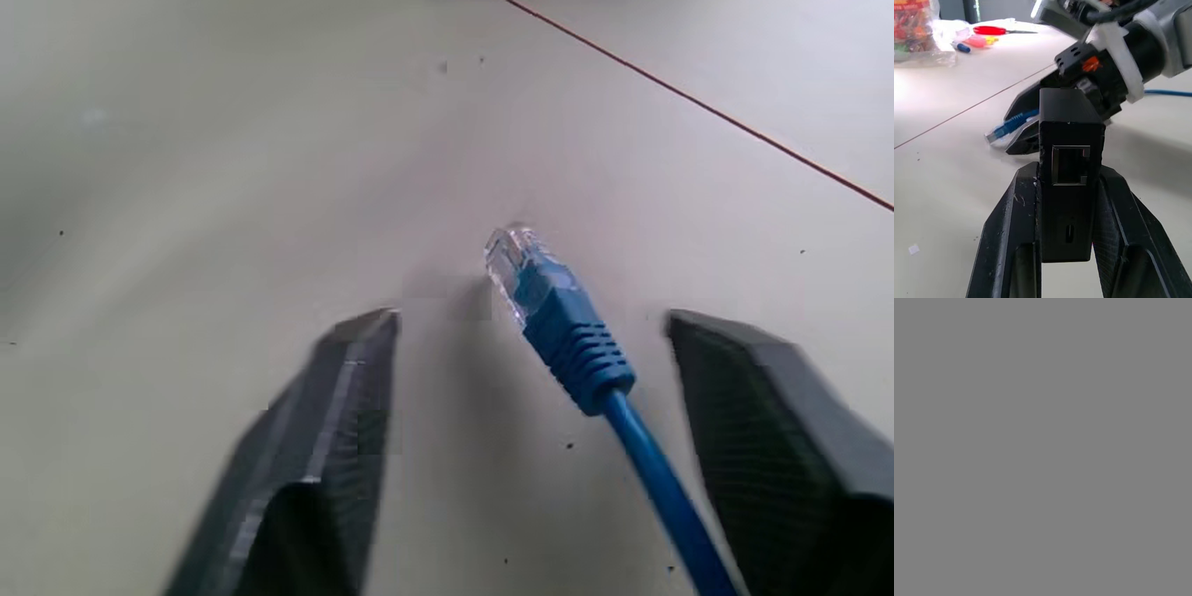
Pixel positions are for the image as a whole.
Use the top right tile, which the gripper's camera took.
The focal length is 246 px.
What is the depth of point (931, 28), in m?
0.39
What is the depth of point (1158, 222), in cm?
6.5
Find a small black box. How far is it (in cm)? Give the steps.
Location: (1068, 180)
Endpoints: (1039, 175), (1098, 175)
Size in the image = 1098 − 1039 = 59 px
Physical size ≈ 1.9 cm
Distance = focal length × physical size ÷ size in the image = 246 × 1.9 ÷ 59 = 7.9 cm
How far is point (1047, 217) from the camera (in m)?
0.08
